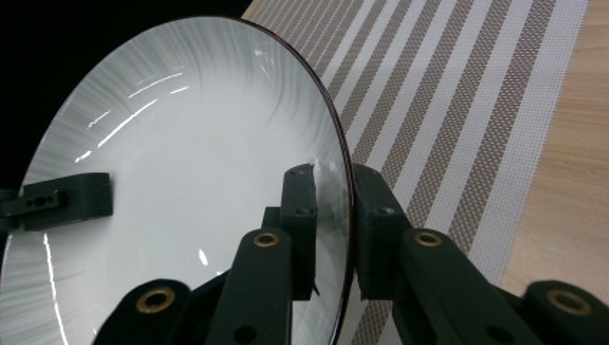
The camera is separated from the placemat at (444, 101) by 18 cm.
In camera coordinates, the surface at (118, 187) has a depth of 17 cm.
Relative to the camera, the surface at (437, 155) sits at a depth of 17 cm.
